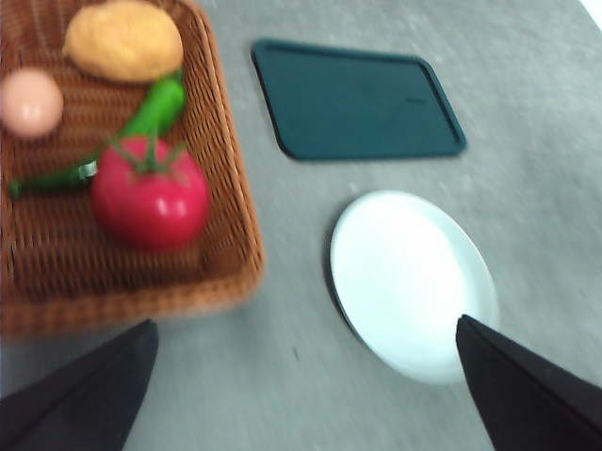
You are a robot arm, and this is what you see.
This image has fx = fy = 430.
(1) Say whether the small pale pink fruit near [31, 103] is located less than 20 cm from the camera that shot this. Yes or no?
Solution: no
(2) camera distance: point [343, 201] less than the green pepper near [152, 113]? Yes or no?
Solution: no
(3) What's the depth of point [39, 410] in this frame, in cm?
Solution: Depth: 7.8 cm.
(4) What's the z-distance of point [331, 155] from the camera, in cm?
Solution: 45.6 cm from the camera.
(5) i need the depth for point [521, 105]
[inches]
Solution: 25.9 in.
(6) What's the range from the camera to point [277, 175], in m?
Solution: 0.427 m.
